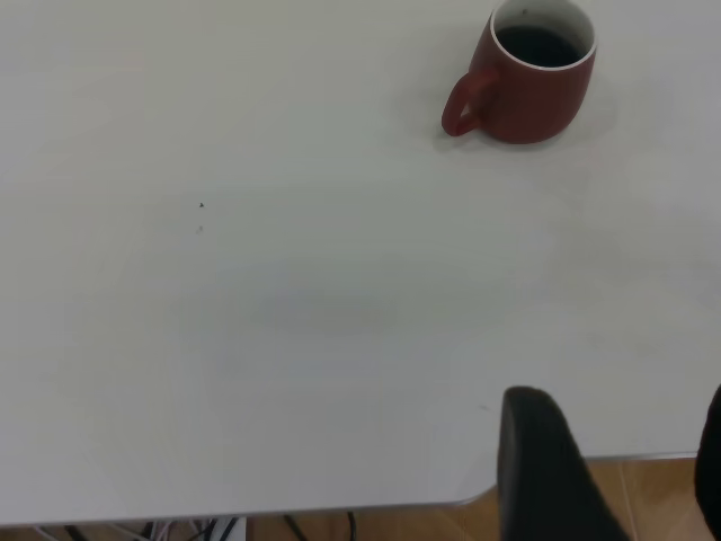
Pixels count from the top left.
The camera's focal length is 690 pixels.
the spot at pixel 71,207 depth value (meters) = 0.55
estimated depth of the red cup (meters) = 0.52
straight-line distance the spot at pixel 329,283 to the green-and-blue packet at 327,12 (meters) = not in this picture
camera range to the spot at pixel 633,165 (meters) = 0.58
